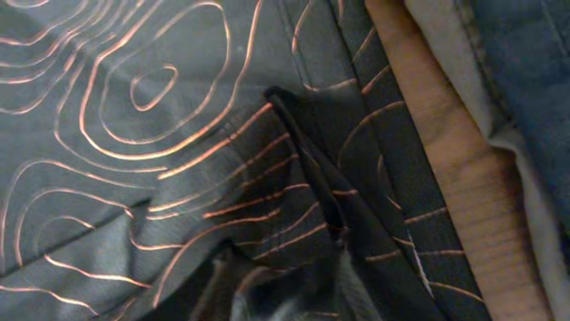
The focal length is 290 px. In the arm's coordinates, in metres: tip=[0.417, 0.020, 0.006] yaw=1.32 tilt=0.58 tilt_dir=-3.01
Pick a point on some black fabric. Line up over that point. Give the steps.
Black fabric: at (223, 196)
Going straight down, the gripper lands at: (288, 258)
Offset right in the picture ≈ -0.027 m
Offset up in the picture ≈ 0.022 m
Picture right, in the arm's axes = (cos(yaw), sin(yaw)) = (cos(1.32), sin(1.32)) = (0.248, 0.969)
Picture up, in the arm's axes = (-sin(yaw), cos(yaw)) = (-0.969, 0.248)
Move = offset right × picture right + offset up × picture up = -0.027 × (0.248, 0.969) + 0.022 × (-0.969, 0.248) = (-0.028, -0.021) m
New position = tip + move = (0.417, 0.020) + (-0.028, -0.021) = (0.389, -0.001) m
Distance to move = √((-0.028)² + (-0.021)²) = 0.035 m
Lined up before moving (within 0.02 m)? 0.035 ≥ 0.02, so no
